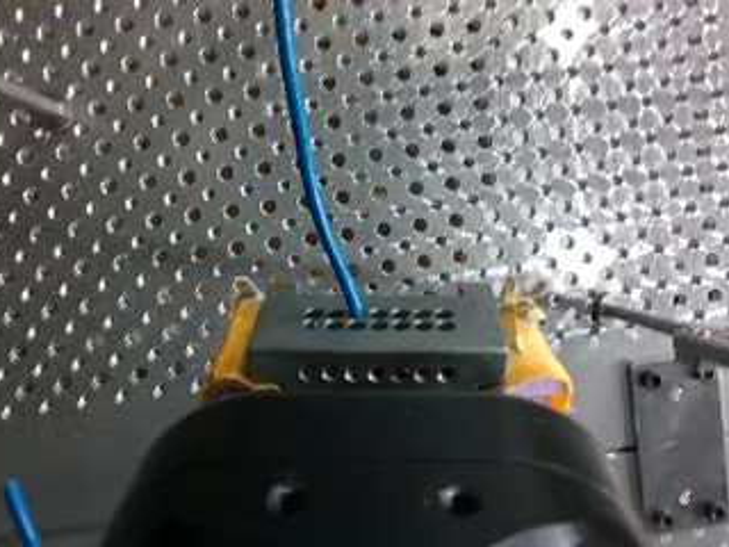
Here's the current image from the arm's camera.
How far into the scene is the spot at (158, 365), counting from the camera (mm)? Roughly is fine. Just the number. -> 371
Let me know the depth of the spot at (105, 363). [mm] Roughly is fine. Just the number. -> 369
Camera distance of the spot at (561, 324) (mm)? Roughly is fine. Just the number. -> 380
What depth would a depth sensor at the camera report for the spot at (541, 101) (mm)? Roughly is fine. Just the number. -> 372
Checking: how far is the spot at (110, 112) from my camera right now (mm)? Roughly is fine. Just the number. -> 361
Give the 3D distance separating the spot at (37, 295) and the spot at (541, 101). [mm] Roughly is fine. Just the number. -> 289
The spot at (561, 324) is how far from the spot at (110, 112) (mm)? Roughly is fine. Just the number. -> 268
